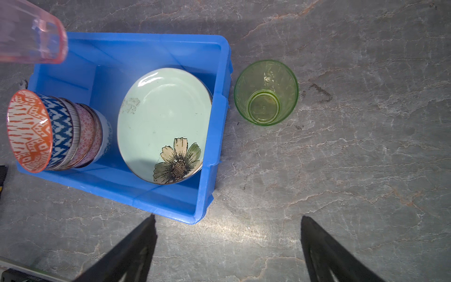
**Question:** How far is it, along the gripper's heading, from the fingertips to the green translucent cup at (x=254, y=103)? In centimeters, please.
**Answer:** 23.0 centimeters

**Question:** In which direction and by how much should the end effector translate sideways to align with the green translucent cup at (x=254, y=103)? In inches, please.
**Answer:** right 2.1 inches

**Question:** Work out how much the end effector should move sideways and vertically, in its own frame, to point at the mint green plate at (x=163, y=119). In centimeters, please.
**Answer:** left 12.0 centimeters / down 2.1 centimeters

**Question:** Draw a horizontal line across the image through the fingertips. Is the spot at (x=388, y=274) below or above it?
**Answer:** below

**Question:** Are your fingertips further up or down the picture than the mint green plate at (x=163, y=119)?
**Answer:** down

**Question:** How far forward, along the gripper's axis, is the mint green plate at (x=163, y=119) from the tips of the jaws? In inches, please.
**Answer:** 8.8 inches

